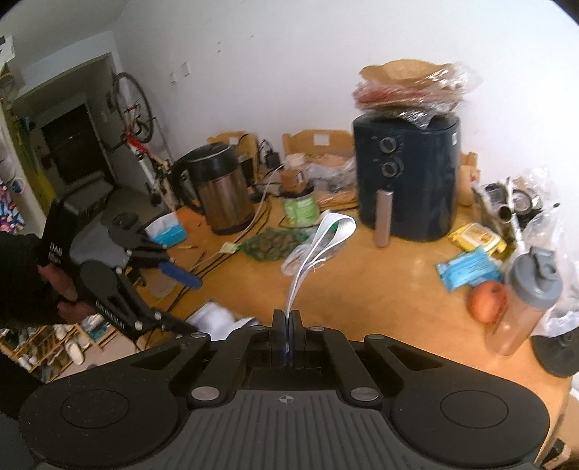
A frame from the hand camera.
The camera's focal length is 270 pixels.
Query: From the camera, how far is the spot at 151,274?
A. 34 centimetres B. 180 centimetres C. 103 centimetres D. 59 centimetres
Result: D
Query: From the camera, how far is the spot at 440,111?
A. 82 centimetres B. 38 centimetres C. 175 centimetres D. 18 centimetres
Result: B
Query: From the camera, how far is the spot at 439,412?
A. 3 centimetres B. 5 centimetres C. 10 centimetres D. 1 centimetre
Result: B
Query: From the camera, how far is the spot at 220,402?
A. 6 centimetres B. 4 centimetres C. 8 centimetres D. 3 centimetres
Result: A
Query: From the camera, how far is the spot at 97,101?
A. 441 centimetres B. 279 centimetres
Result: B
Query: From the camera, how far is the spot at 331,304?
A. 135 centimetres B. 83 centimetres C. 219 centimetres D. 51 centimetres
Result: D
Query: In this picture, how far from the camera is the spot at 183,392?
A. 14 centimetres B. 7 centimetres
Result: B
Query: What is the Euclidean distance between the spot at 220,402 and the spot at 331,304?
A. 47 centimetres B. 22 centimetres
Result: A
